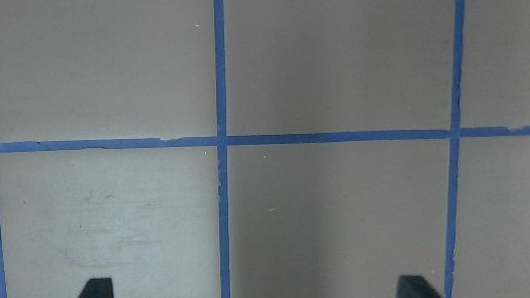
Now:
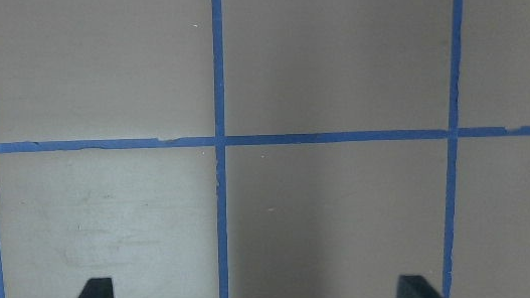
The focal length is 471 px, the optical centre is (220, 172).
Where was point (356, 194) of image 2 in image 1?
[358, 194]
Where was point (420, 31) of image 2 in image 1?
[422, 31]
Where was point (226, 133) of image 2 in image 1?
[228, 133]
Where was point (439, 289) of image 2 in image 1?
[441, 290]
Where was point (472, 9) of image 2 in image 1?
[474, 9]
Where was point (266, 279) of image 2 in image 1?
[267, 279]
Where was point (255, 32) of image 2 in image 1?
[257, 32]
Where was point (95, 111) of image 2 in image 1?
[96, 111]
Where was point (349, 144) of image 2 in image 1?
[351, 144]
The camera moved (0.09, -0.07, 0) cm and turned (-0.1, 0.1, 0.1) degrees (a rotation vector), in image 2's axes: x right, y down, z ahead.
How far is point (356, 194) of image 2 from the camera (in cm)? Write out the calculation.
Match in image 1: (358, 194)
Lens distortion: small
Without the rotation = (358, 194) rotated by (0.1, -0.1, -0.1) degrees = (357, 193)
Shift in x = 357 - 356 = 1 px, too small to triangulate
Depth ~ 49.1 cm
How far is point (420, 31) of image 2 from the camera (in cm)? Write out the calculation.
Match in image 1: (422, 31)
Lens distortion: small
Without the rotation = (422, 31) rotated by (0.1, -0.1, -0.1) degrees = (421, 30)
Shift in x = 421 - 420 = 1 px, too small to triangulate
Depth ~ 46.9 cm
